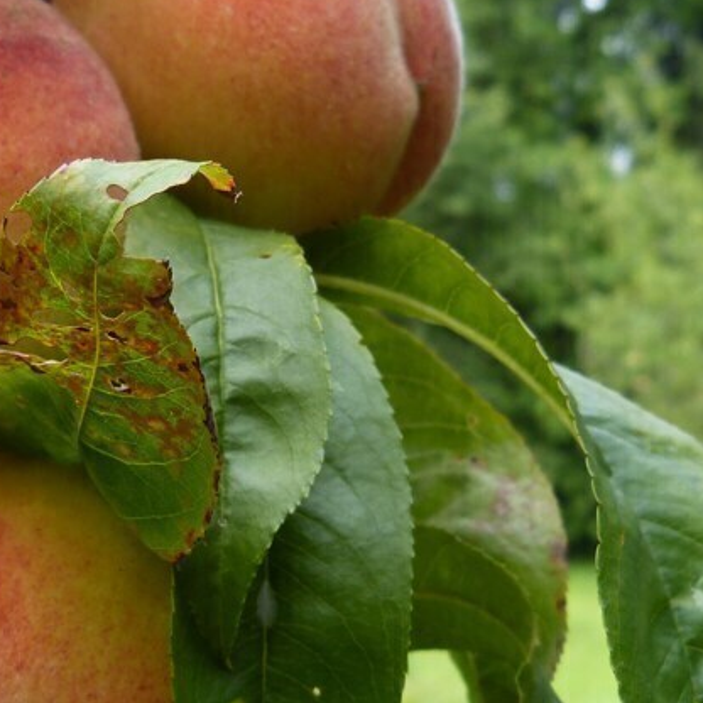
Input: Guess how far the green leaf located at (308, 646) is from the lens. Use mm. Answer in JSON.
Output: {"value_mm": 299}
